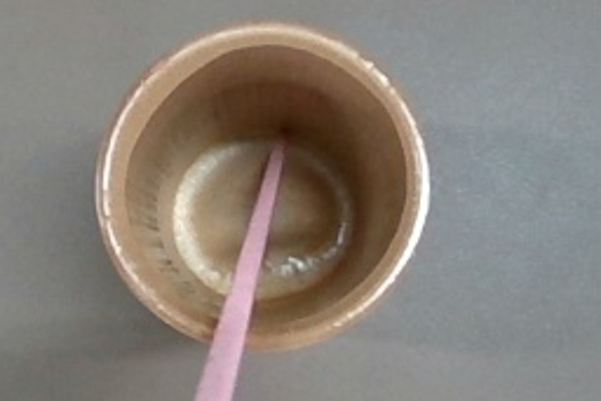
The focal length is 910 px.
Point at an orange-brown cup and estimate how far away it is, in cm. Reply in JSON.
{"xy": [198, 83], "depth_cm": 24.1}
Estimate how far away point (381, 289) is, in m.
0.22
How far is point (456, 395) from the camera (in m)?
0.34
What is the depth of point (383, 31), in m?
0.35
